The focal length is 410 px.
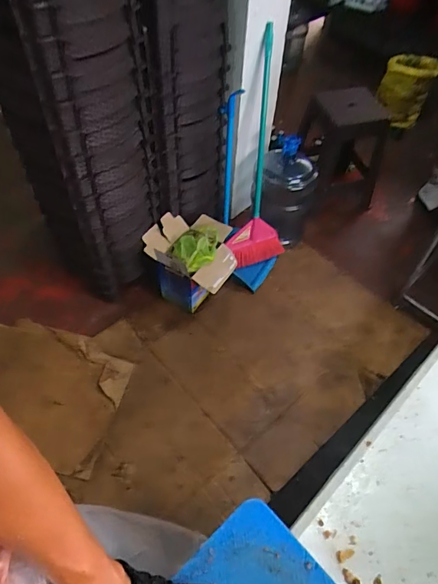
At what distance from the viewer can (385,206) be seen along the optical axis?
76.32 inches

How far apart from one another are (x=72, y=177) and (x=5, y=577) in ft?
3.301

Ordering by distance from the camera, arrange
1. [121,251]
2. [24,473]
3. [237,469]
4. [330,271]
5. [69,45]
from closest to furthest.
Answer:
[24,473] → [69,45] → [237,469] → [121,251] → [330,271]

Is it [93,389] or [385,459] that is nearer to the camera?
[385,459]

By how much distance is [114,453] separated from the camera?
4.287ft

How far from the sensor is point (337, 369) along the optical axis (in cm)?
148.9

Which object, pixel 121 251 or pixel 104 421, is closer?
pixel 104 421

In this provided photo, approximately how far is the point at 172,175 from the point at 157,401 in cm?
80.8

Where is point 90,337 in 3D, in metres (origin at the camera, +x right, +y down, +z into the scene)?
(-0.487, 0.171, 1.562)

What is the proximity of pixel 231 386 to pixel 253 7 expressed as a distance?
1222mm

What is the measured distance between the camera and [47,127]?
105.3 cm

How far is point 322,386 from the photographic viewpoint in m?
1.452

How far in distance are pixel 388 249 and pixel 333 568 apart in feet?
5.152

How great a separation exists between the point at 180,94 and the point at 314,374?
1.032m

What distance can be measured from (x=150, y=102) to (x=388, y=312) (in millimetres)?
1139

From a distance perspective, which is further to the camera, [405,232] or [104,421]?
[405,232]

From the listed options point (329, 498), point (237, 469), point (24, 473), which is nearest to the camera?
point (24, 473)

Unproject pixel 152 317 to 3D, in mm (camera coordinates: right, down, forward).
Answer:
(-257, 99, 1587)

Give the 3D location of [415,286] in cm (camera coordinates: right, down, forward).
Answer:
(91.3, -2.3, 192.2)

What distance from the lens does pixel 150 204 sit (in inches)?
58.90

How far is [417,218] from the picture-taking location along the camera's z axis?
1.945 metres

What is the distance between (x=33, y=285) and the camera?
171.4 centimetres

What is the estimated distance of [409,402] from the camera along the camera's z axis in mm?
702
